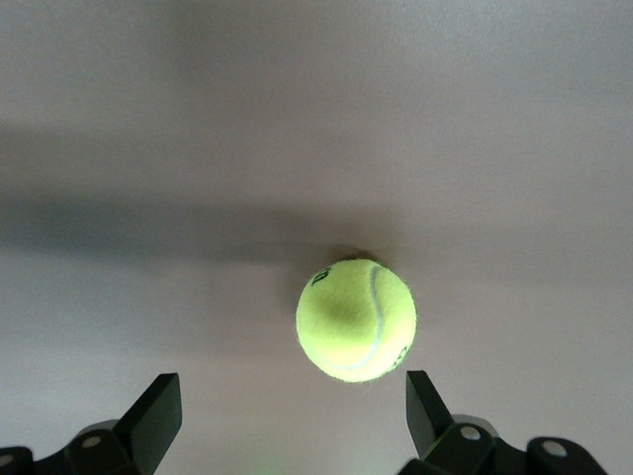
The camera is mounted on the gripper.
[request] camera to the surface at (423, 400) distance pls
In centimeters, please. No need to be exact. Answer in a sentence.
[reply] In this image, the depth of the surface at (423, 400) is roughly 12 centimetres.
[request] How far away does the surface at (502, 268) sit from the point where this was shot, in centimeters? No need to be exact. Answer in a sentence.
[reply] The surface at (502, 268) has a depth from the camera of 23 centimetres.
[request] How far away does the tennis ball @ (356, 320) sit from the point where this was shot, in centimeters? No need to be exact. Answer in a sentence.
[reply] Measured from the camera, the tennis ball @ (356, 320) is 19 centimetres away.
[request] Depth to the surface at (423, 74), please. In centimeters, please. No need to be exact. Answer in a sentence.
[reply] From the look of it, the surface at (423, 74) is 17 centimetres from the camera.
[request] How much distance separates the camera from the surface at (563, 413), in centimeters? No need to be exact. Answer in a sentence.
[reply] Looking through the camera, the surface at (563, 413) is about 29 centimetres away.
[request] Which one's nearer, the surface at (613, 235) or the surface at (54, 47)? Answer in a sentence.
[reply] Comparing the surface at (613, 235) with the surface at (54, 47), the nearer to the camera is the surface at (54, 47).
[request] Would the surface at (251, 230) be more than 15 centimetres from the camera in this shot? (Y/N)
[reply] Y
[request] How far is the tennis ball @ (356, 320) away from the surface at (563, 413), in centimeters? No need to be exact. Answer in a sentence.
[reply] The straight-line distance between the tennis ball @ (356, 320) and the surface at (563, 413) is 22 centimetres.
